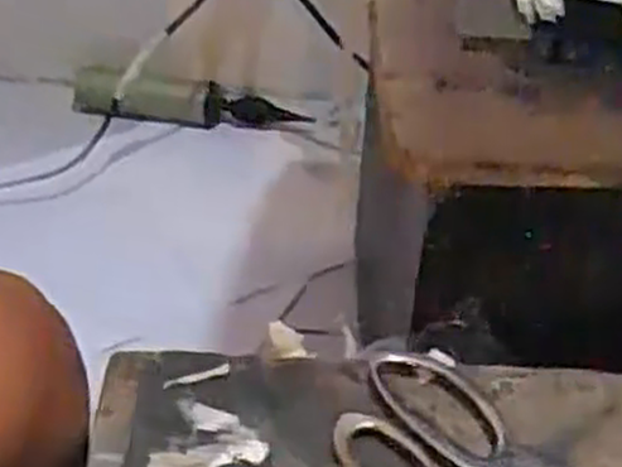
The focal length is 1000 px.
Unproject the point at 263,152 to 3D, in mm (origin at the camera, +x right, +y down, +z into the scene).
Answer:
(-54, -93, 1153)

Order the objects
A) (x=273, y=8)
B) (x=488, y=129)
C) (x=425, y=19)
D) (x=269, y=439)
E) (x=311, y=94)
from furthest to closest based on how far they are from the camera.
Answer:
1. (x=311, y=94)
2. (x=273, y=8)
3. (x=425, y=19)
4. (x=488, y=129)
5. (x=269, y=439)

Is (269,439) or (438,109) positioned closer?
(269,439)

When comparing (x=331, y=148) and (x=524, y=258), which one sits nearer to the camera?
(x=524, y=258)

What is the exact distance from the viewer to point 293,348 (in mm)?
469

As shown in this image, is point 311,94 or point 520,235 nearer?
point 520,235

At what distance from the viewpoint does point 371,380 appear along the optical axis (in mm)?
455

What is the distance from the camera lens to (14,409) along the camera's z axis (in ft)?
1.309

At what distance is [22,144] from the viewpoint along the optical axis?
1.207m

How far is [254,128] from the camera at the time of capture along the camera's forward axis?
3.818 feet

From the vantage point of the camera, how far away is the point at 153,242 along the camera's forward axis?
109.6 cm

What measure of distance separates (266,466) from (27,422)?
0.102 m

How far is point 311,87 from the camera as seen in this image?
3.890 feet

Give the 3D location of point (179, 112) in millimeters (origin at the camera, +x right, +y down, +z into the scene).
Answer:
(-152, -139, 1171)

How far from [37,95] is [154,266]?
11.01 inches

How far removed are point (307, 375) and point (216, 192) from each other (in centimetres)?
68.1

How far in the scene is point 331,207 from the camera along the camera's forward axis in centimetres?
109.8

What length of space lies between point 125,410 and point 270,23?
0.729 meters

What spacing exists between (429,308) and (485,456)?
15.3cm

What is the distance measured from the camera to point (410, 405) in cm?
45.2

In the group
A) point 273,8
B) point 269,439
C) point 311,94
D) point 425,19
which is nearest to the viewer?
point 269,439

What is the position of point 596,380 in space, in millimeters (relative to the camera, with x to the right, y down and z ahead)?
(135, 69, 463)

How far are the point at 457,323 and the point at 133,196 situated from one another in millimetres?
620
